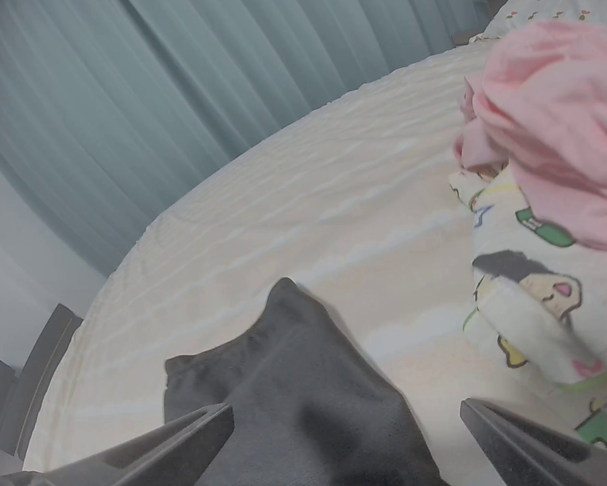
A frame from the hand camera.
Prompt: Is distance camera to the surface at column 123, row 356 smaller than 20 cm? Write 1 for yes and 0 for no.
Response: 0

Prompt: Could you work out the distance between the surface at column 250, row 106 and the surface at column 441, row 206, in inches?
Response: approximately 49.7 in

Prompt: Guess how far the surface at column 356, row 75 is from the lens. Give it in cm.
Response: approximately 106.3 cm

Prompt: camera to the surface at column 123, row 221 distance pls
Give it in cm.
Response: approximately 169.3 cm

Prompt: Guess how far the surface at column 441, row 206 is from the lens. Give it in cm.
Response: approximately 16.6 cm

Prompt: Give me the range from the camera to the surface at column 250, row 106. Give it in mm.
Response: approximately 1188 mm

